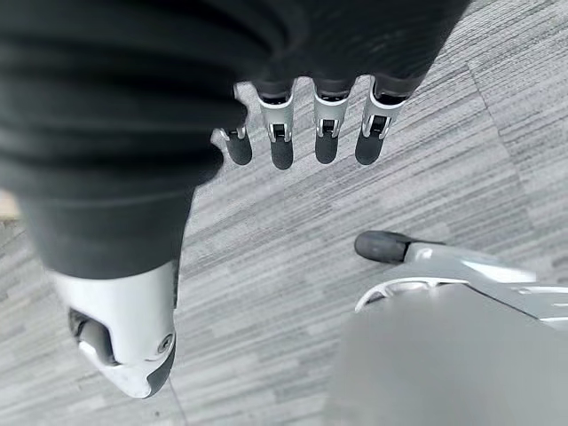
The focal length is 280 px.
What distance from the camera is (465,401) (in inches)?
4.88

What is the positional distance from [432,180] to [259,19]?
0.573 m

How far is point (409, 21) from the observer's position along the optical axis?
65 millimetres

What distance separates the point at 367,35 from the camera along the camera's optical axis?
6.7 centimetres

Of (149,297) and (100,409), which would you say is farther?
(100,409)

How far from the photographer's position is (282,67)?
70 millimetres

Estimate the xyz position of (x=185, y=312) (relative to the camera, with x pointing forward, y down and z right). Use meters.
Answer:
(0.741, 0.228, -0.224)

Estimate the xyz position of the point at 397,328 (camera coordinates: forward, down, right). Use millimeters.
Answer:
(208, 76, 94)

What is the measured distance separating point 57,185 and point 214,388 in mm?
820

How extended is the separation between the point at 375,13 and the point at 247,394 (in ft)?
2.630

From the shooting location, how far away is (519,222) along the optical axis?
49.9cm

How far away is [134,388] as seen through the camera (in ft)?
0.314

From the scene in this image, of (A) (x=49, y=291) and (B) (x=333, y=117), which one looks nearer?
(B) (x=333, y=117)

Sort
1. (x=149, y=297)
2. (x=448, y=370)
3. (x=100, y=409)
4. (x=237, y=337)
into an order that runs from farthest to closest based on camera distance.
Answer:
(x=100, y=409) > (x=237, y=337) > (x=448, y=370) > (x=149, y=297)

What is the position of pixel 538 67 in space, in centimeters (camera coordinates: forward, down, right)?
(46.9, -27.2, 45.6)

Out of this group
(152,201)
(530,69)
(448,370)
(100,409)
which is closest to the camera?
(152,201)

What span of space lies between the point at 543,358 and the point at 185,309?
2.373 feet

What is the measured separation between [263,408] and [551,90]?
875 mm

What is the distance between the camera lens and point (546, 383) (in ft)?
0.377

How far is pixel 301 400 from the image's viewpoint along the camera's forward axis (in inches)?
26.08

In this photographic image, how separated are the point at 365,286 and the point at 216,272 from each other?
1.148 ft

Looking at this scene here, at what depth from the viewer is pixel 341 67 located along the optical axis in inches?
3.08
